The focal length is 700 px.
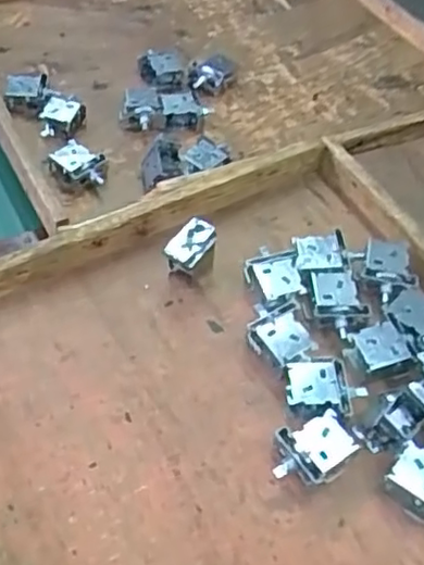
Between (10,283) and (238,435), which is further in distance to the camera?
(10,283)

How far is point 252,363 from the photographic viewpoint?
487 mm

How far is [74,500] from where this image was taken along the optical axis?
1.425 feet

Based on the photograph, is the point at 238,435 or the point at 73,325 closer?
the point at 238,435

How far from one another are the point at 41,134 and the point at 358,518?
0.432m

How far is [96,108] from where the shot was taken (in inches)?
26.04

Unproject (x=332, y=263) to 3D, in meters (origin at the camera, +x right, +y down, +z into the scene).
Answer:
(0.086, -0.014, 0.516)

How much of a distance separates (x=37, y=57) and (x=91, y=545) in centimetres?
50.2

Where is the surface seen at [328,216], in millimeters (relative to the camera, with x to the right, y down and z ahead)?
(94, -53, 575)

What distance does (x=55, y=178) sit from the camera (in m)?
0.609

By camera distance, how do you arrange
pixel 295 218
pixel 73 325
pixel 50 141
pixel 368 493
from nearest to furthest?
pixel 368 493
pixel 73 325
pixel 295 218
pixel 50 141

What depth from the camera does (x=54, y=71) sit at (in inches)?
27.50

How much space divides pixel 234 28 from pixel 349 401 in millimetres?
475

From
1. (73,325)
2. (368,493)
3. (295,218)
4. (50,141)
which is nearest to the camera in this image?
(368,493)

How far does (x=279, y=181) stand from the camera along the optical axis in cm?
57.6

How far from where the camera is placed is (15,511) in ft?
1.407

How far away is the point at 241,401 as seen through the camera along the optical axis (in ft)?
1.551

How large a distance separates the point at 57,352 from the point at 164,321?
0.081 m

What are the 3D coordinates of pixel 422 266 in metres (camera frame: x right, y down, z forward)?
(0.152, -0.012, 0.524)

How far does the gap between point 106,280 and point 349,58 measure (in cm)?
39.3

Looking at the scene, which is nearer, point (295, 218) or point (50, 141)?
point (295, 218)

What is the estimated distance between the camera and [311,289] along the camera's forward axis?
0.504 metres

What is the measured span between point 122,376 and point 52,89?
1.046 ft
